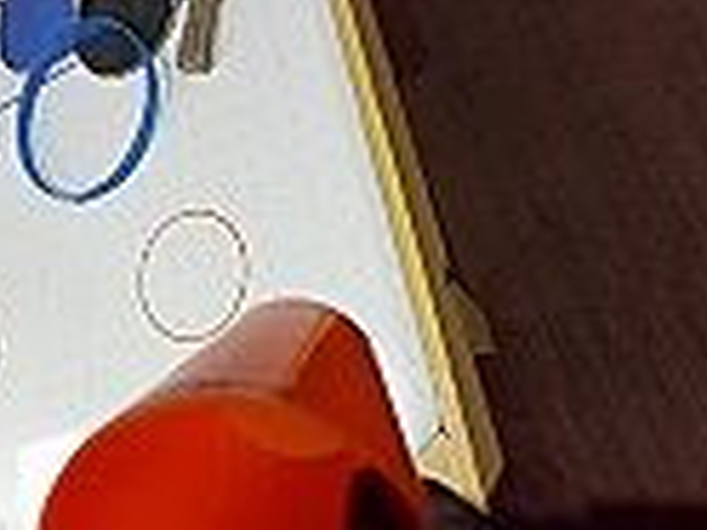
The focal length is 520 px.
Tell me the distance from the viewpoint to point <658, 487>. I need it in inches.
roughly 37.9 inches
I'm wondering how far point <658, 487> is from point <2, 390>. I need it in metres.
roughly 1.053 metres
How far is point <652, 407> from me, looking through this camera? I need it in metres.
roughly 0.981 metres
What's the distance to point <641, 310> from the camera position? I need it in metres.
roughly 1.007 metres
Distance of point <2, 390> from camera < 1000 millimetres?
yes
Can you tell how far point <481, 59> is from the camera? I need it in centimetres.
roughly 118.3 centimetres
